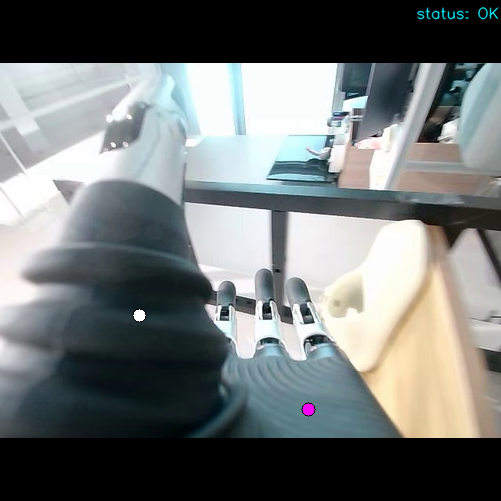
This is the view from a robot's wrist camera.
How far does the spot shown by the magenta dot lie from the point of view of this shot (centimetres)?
5.5
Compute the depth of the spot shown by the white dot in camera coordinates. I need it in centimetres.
4.6
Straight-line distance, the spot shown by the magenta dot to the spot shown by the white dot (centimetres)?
4.4
